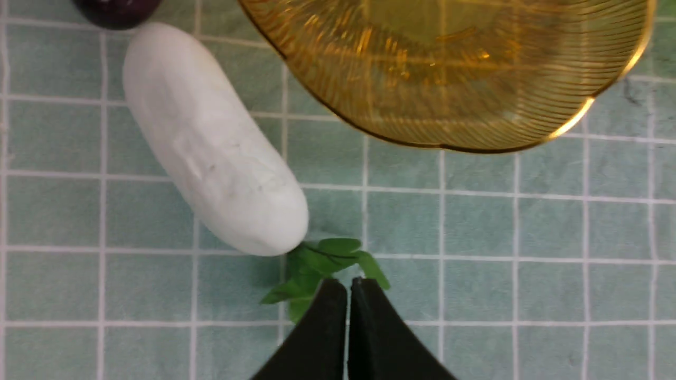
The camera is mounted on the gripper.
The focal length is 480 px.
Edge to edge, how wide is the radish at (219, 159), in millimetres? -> around 46 millimetres
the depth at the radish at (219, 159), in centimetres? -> around 21.1 centimetres
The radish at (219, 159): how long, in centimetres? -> around 12.3 centimetres
